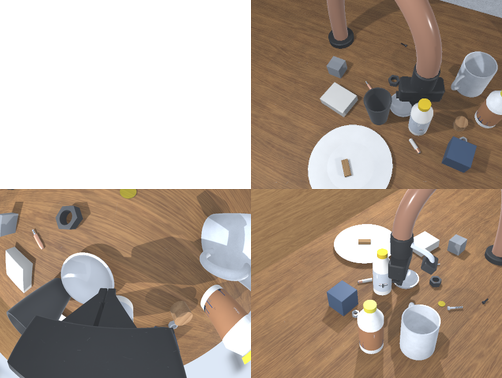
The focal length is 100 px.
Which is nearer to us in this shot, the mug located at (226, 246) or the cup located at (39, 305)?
The mug is closer to the camera.
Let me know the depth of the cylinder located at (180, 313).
144 millimetres from the camera.
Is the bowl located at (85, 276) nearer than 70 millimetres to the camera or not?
No.
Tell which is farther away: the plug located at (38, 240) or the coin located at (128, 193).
The plug is the more distant one.
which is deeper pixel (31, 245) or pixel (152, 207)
Pixel (31, 245) is the more distant one.
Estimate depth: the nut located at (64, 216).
Looks like 102 millimetres.
